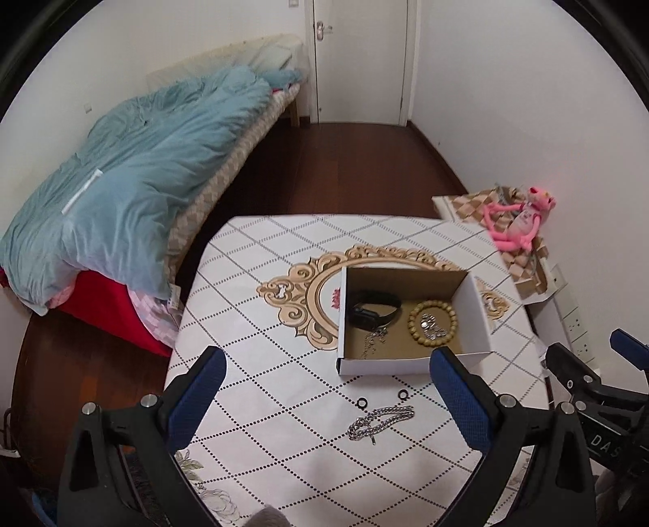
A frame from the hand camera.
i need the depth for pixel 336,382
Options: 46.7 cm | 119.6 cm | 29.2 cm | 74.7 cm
29.2 cm

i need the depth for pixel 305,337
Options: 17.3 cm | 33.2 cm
33.2 cm

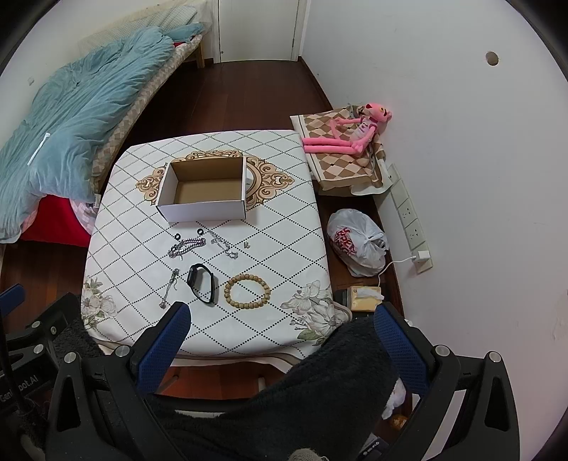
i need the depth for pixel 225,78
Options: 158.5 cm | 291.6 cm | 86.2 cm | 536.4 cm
158.5 cm

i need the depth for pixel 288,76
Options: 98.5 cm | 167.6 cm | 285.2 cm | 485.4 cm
167.6 cm

